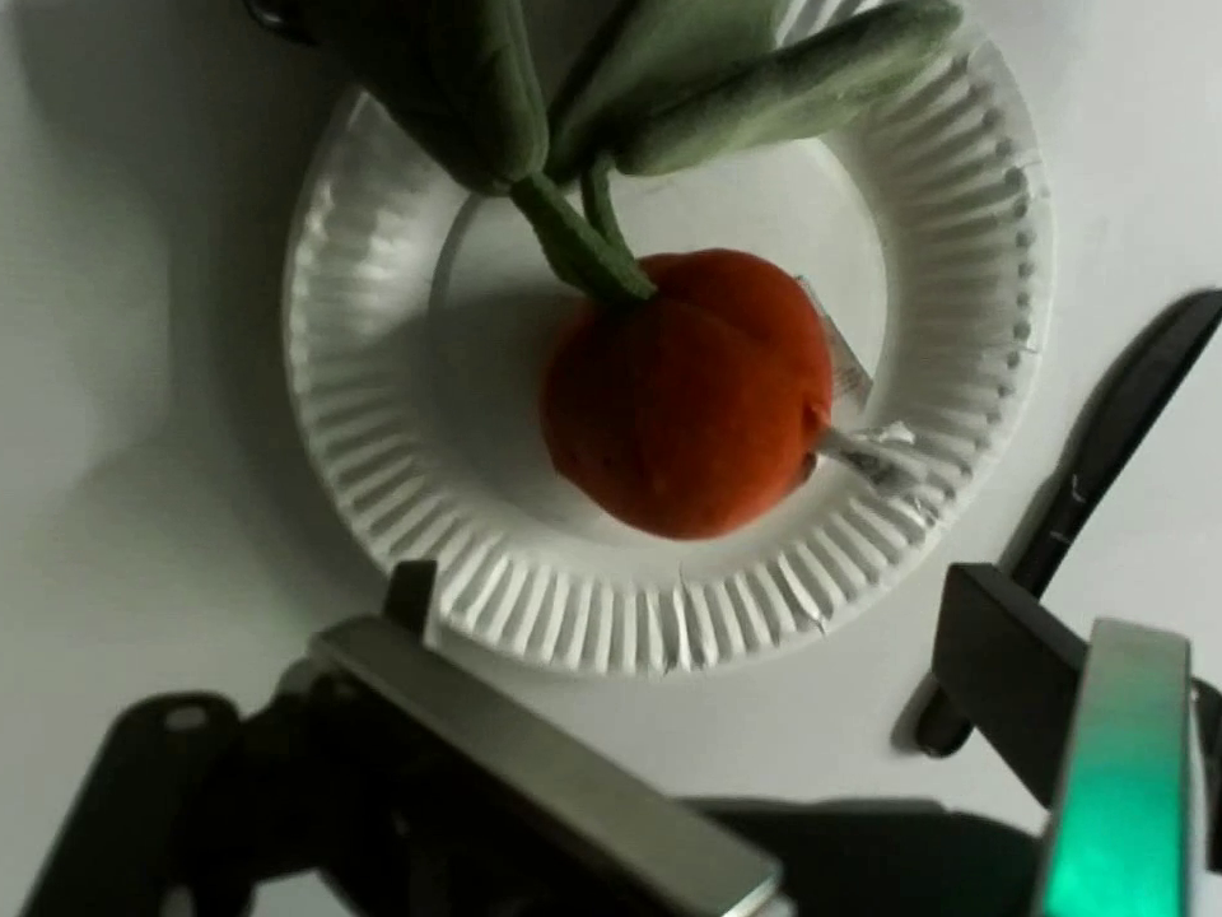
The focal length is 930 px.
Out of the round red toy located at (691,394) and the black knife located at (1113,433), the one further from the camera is the black knife.
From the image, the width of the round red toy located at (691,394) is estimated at 67 millimetres.
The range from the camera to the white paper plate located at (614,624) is 308 millimetres.
